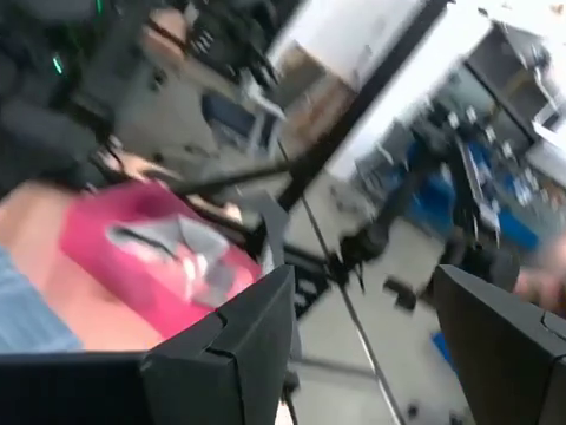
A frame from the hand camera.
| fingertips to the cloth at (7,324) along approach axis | 7.5 inches. |
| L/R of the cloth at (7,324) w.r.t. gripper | Left. |
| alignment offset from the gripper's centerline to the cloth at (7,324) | 12.0 inches left and 6.0 inches down. |
